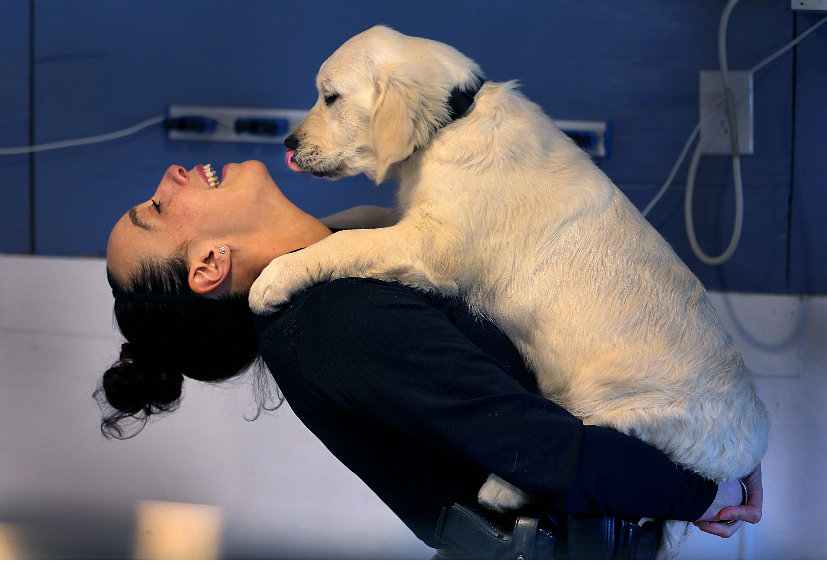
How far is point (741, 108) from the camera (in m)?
2.87
